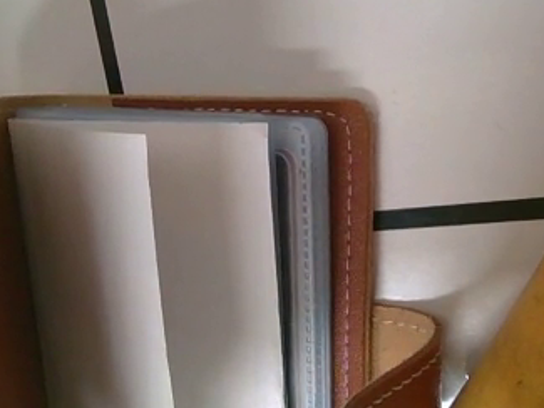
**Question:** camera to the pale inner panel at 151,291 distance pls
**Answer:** The photo places the pale inner panel at 151,291 at a depth of 5.4 inches.

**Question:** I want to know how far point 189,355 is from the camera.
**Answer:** The camera sees point 189,355 at a depth of 5.4 inches.

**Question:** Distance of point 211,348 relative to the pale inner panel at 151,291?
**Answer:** In the real scene, the pale inner panel at 151,291 and point 211,348 are separated by 0.7 inches, point to point.

